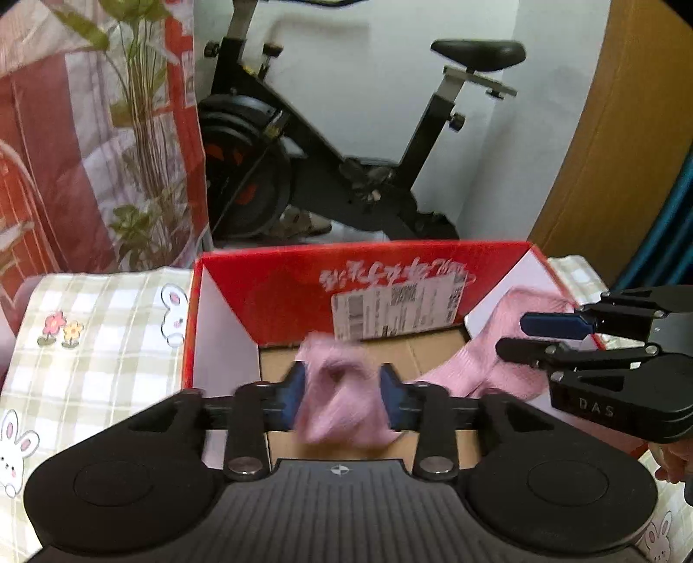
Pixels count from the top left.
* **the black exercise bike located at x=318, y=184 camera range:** 97.0 centimeters
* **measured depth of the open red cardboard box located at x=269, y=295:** 25.9 centimeters
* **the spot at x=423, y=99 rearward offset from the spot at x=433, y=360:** 62.8 centimeters
